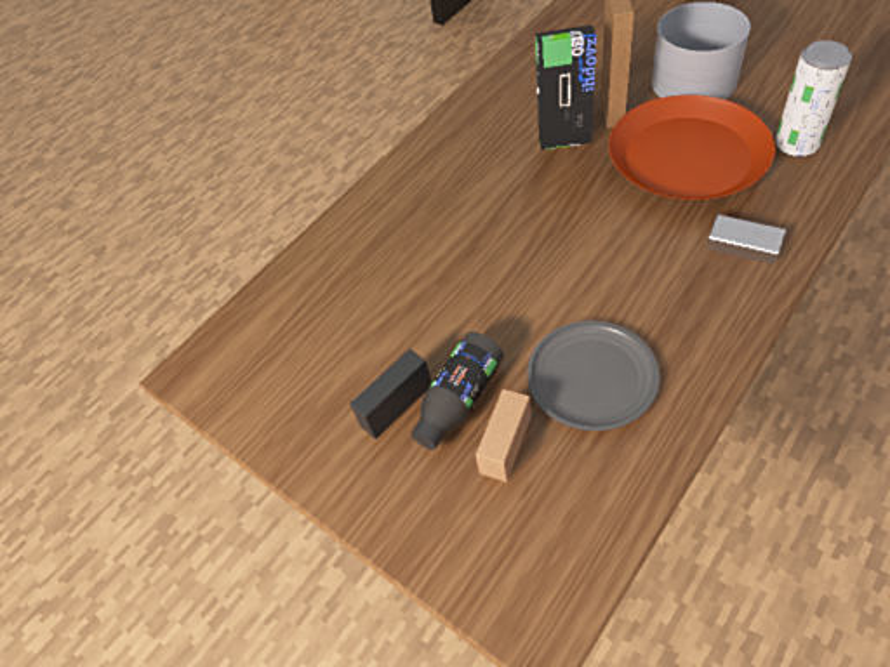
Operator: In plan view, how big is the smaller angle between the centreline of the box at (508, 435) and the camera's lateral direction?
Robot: ~68°.
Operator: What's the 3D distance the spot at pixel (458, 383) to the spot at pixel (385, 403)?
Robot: ~8 centimeters.
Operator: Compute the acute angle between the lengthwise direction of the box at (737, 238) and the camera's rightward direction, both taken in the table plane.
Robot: ~26°.
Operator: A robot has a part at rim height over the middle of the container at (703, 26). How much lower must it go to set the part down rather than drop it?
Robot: ~8 centimeters.
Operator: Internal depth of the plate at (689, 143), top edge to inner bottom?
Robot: ~2 centimeters.
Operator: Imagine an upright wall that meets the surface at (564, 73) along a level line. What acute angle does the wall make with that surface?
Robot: ~0°.
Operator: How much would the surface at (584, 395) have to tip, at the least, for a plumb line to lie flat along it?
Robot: ~90°.
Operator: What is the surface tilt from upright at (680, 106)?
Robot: ~50°.
